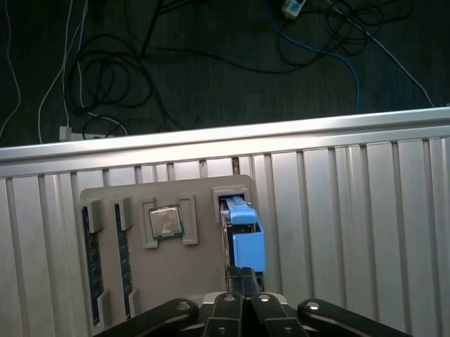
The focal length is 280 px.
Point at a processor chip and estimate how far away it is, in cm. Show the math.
Pixel: (166, 223)
Endpoints: (163, 207), (169, 238)
Apparent span = √((169 − 163)² + (238 − 207)²) = 32 px
Real span ≈ 3.7 cm
Distance = focal length × real span ÷ apparent span = 280 × 3.7 ÷ 32 = 32.4 cm
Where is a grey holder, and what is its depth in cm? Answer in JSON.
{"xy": [204, 199], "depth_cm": 33.6}
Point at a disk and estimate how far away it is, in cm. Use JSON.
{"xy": [242, 225], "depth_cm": 18.4}
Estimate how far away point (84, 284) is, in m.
0.341
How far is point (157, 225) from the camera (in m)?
0.323
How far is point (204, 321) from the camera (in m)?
0.106
